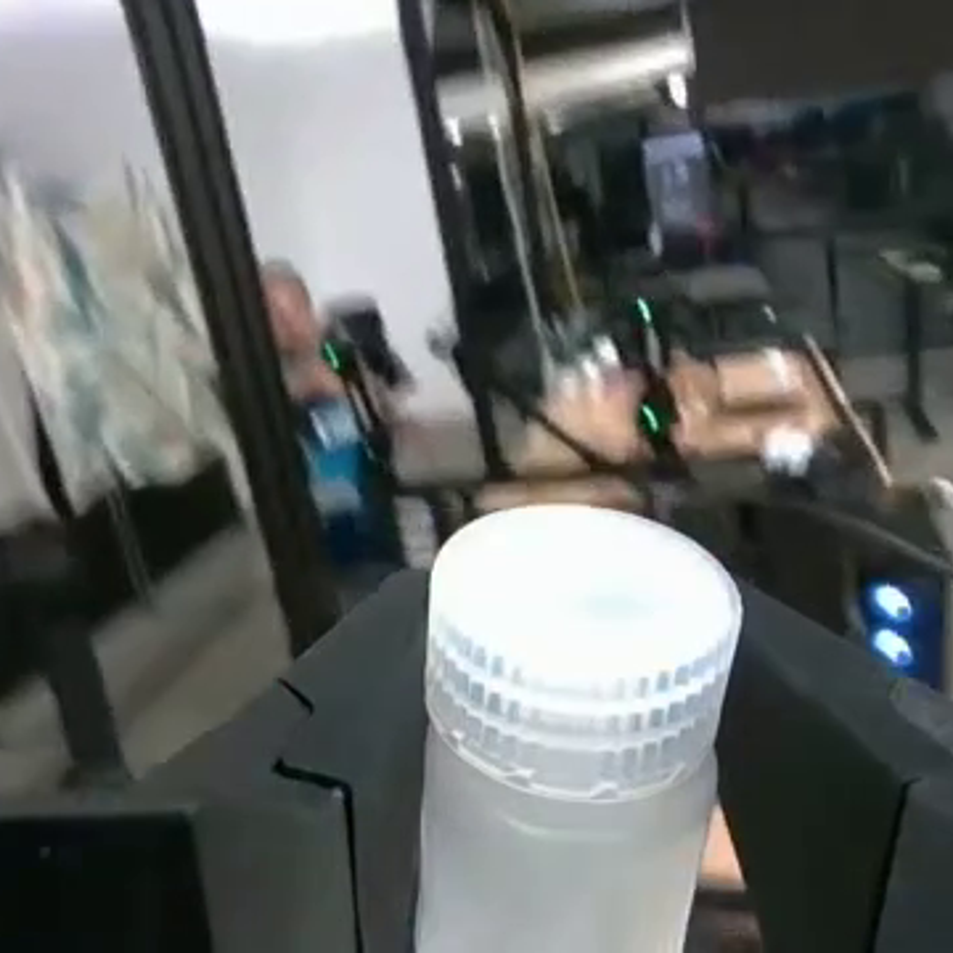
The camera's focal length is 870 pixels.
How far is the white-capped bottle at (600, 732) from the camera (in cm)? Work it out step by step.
Physical size ≈ 2.9 cm
Opposite edges: (430, 726), (715, 737)
Size in the image = √((715 - 430)² + (737 - 726)²) = 285 px
Distance = focal length · physical size / size in the image = 870 · 2.9 / 285 = 8.9 cm
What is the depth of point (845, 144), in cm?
364.2
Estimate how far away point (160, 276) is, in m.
3.475
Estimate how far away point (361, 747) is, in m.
0.069
